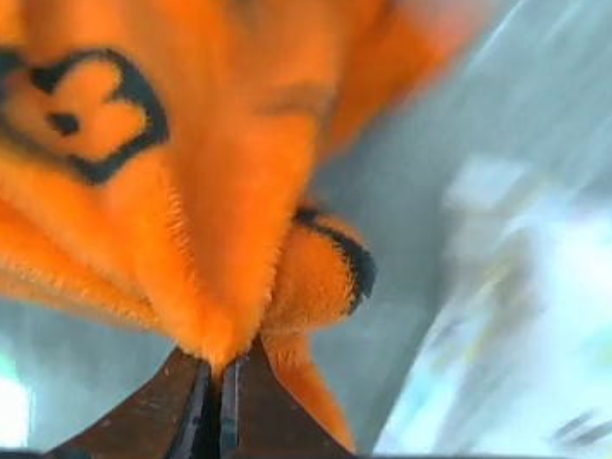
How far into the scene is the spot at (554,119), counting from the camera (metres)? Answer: Its depth is about 0.442 metres.
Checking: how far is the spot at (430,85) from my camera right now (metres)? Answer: 0.435 metres, roughly.
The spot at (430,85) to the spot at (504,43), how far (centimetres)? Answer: Looks like 5.6 centimetres.
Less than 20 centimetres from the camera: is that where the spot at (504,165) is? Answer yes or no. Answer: no
